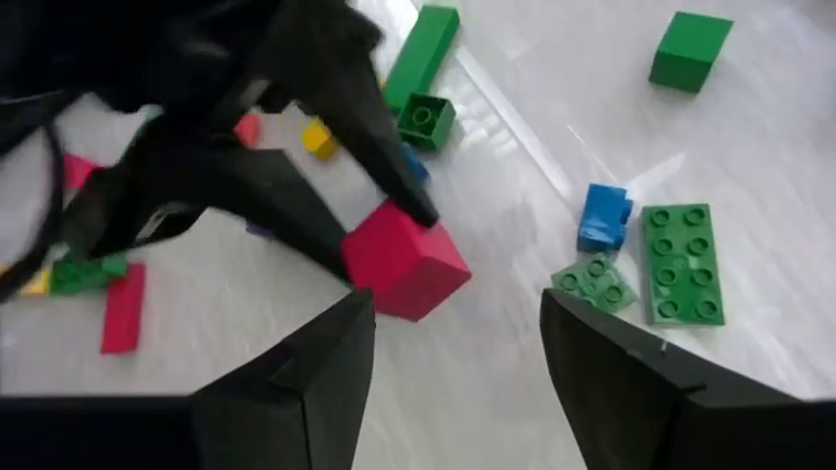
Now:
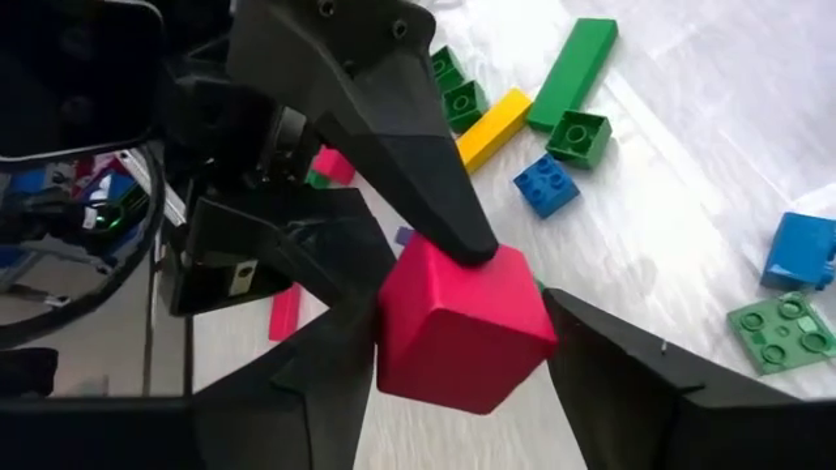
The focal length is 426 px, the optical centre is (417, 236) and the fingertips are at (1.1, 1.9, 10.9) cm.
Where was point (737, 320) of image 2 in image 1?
[558, 281]
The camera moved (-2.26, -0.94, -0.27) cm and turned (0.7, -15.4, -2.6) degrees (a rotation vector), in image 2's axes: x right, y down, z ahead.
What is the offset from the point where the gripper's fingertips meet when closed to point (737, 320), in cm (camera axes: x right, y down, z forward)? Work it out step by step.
Same point in image 1: (558, 281)
Lens distortion: small, but the shift is too small to rely on once the turn is undone
Depth ~ 21.2 cm
Right of the camera ~ 16.1 cm
Down from the camera ~ 4.2 cm
From the fingertips = (right, down, depth) - fingertips = (16.1, 4.2, 21.2) - (1.1, 1.9, 10.9) = (15.0, 2.3, 10.3) cm
Would closing now pinch that exact spot? no
